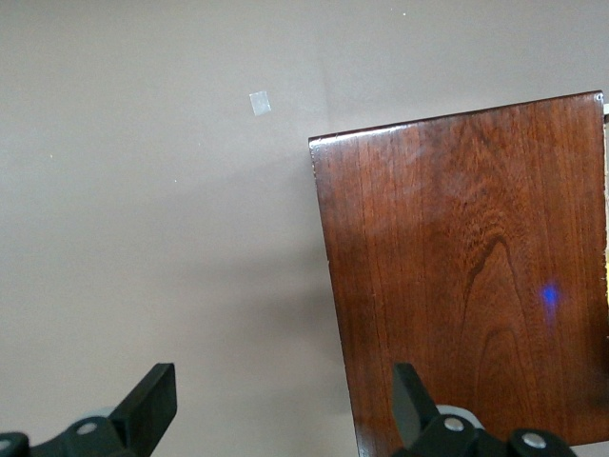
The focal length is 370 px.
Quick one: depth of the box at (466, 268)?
~0.336m.

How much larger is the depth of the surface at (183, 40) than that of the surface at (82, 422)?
~0.388m.

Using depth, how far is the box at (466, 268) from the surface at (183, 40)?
~0.456m.

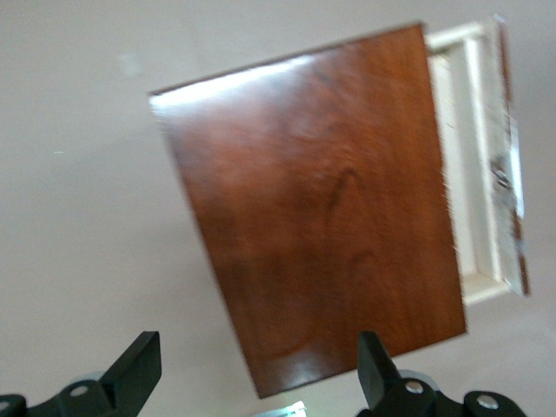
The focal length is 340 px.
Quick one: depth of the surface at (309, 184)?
~0.324m.

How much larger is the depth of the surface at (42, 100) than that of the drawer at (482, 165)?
~0.062m.

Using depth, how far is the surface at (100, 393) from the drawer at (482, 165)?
~0.435m.

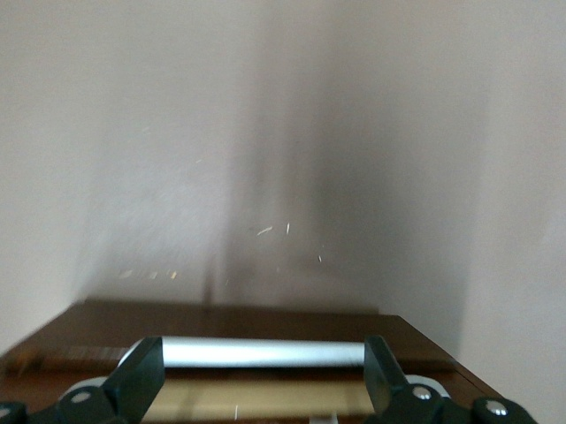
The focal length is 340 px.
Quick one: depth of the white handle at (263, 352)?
~0.197m.

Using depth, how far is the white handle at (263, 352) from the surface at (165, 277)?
~0.167m.

